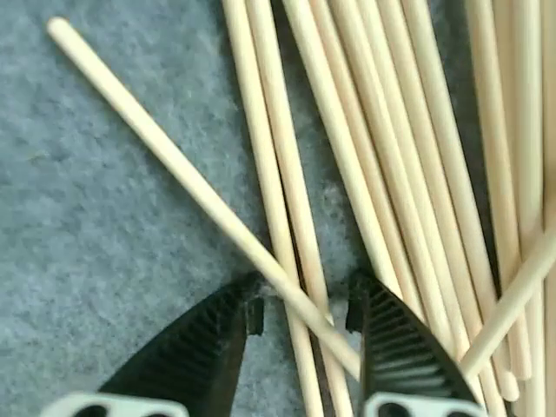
- Give me the depth of the point at <178, 388>. Measure in centimetres.
- 8.0 centimetres
- Give me the depth of the point at <497, 379>. Measure in centimetres.
- 12.7 centimetres
- Give me the depth of the point at <515, 373>. Measure in centimetres.
- 12.5 centimetres
- Give me the depth of the point at <117, 273>. Measure in centimetres.
- 11.8 centimetres
